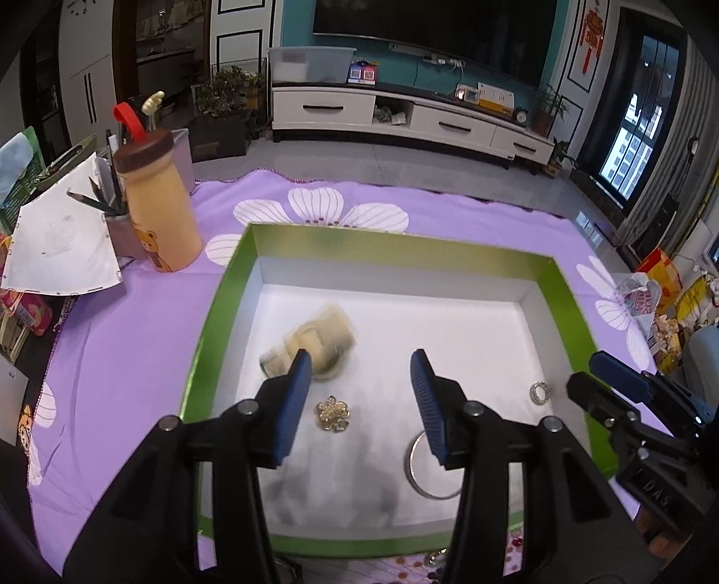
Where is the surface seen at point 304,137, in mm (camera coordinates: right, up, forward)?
(-349, 930, 1541)

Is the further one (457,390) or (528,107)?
(528,107)

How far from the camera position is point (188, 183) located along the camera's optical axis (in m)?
0.329

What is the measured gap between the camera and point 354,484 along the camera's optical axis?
148mm

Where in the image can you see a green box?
(211, 360)

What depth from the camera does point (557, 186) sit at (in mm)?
1834

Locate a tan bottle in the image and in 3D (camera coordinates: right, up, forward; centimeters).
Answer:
[157, 207], at (-18.5, 7.1, 19.6)

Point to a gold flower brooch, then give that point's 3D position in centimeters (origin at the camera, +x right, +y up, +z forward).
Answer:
(333, 414), at (-1.8, -8.9, 17.3)

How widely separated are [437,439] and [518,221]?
43.2 cm

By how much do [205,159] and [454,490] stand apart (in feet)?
5.802

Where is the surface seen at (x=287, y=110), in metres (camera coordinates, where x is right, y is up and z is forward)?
(-0.422, 1.022, 1.346)

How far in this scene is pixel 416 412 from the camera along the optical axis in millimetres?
187

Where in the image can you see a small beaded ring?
[539,392]

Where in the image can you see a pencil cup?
(119, 229)

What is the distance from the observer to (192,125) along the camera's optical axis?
117.7 cm

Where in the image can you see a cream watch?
[315, 348]

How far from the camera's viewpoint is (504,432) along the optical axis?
62 millimetres

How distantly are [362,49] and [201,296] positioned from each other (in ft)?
6.204

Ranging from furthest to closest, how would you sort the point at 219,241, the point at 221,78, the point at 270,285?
the point at 221,78
the point at 219,241
the point at 270,285

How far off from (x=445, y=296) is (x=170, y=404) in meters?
0.262

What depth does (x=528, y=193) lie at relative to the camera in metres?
1.569

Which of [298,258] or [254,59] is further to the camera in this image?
[254,59]

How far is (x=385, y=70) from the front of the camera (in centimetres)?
143.6
